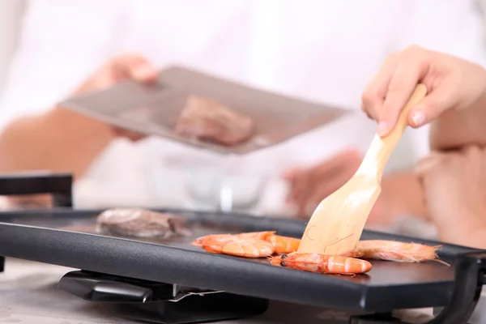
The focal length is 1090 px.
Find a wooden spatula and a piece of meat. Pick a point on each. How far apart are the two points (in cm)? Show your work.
Wooden spatula: pixel (355, 194), depth ≈ 92.9 cm
Piece of meat: pixel (140, 223), depth ≈ 104.3 cm
Offset across the image ≈ 19.5 cm
Depth offset = 104.3 - 92.9 = 11.4 cm
Total distance = √(offset across the image² + depth offset²) = √(19.5² + 11.4²) = 22.6 cm
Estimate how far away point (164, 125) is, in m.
1.37
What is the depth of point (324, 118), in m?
1.30
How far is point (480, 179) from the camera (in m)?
1.23
